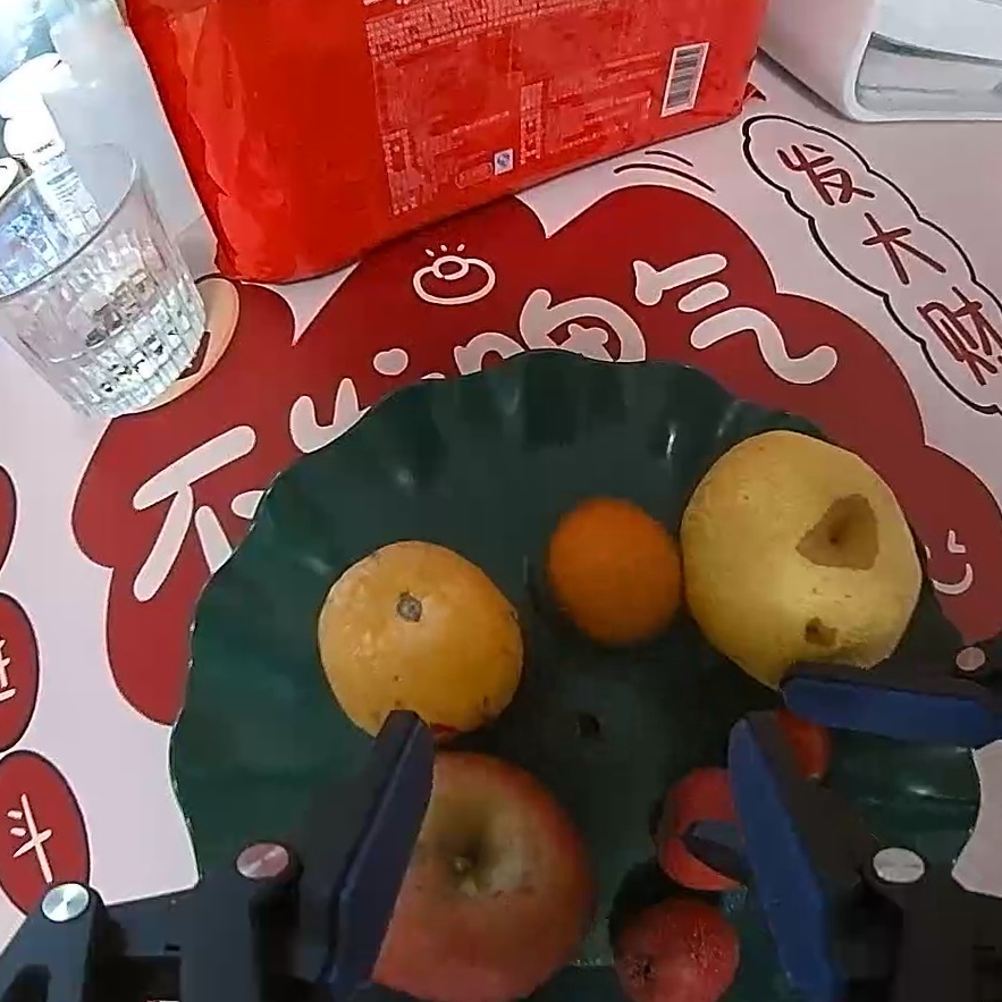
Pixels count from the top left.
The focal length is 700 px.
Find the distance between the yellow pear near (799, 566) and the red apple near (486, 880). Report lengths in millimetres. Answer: 105 mm.
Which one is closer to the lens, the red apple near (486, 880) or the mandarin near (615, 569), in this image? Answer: The red apple.
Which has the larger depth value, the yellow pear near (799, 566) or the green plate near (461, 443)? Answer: The green plate.
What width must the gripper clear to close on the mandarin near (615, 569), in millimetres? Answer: 36 mm.
